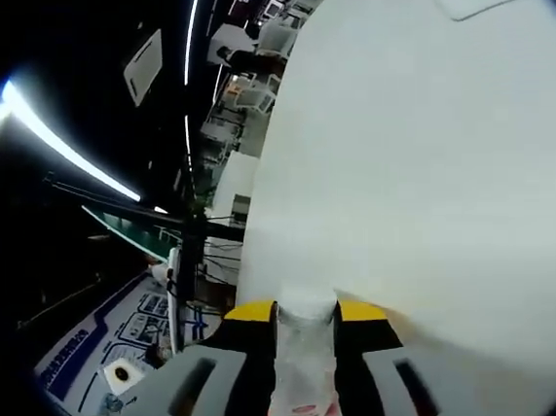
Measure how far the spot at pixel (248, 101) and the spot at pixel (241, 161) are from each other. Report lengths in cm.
~155.9 cm

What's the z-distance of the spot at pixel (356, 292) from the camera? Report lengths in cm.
~12.0 cm

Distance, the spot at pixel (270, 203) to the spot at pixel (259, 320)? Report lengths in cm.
~26.1 cm

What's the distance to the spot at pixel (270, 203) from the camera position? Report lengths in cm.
~34.1 cm

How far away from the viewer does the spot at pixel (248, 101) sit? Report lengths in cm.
~285.8 cm

